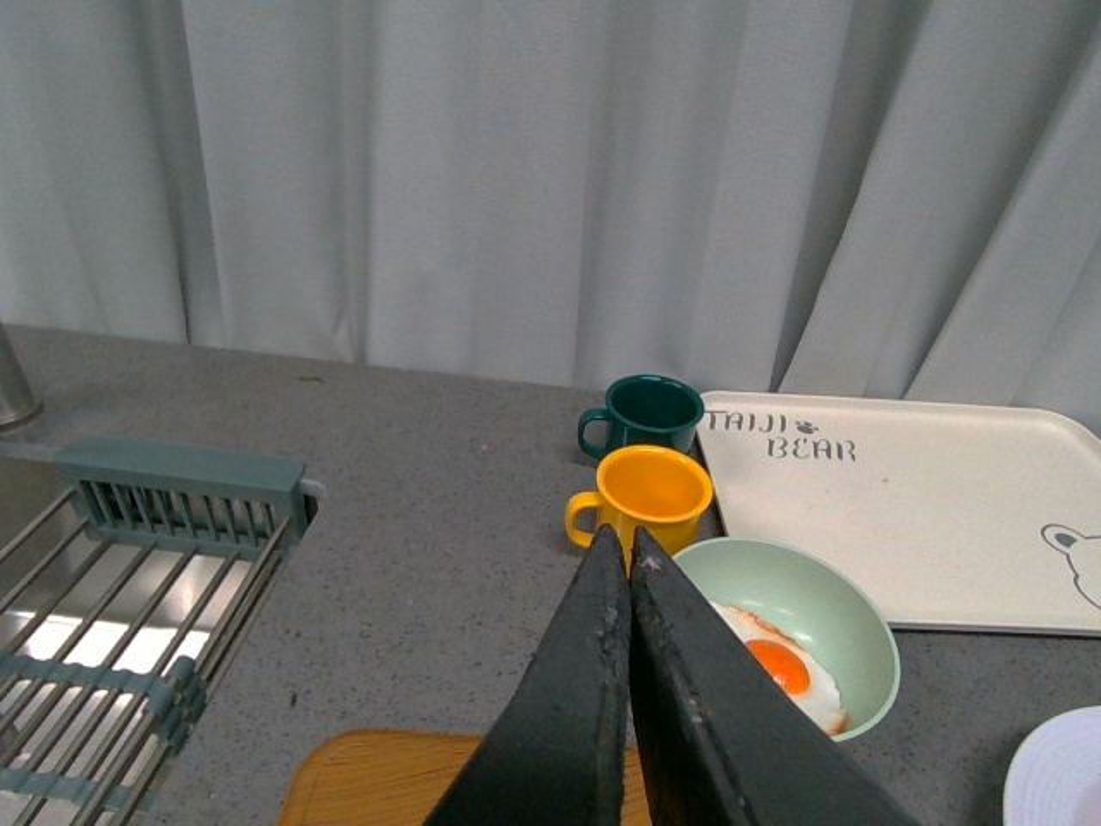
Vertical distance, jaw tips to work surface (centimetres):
28
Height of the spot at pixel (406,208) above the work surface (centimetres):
17
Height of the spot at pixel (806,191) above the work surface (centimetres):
21
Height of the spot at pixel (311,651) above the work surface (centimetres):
0
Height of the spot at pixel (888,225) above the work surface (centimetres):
19
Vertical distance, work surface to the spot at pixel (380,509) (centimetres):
0
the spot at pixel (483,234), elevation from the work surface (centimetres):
15
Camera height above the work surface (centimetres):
35
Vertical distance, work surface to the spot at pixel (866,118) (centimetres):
27
